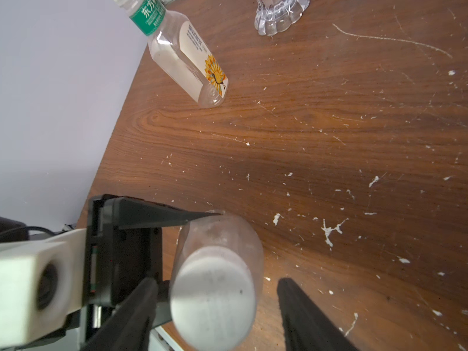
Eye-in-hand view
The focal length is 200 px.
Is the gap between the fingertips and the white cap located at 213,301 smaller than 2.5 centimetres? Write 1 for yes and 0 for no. 1
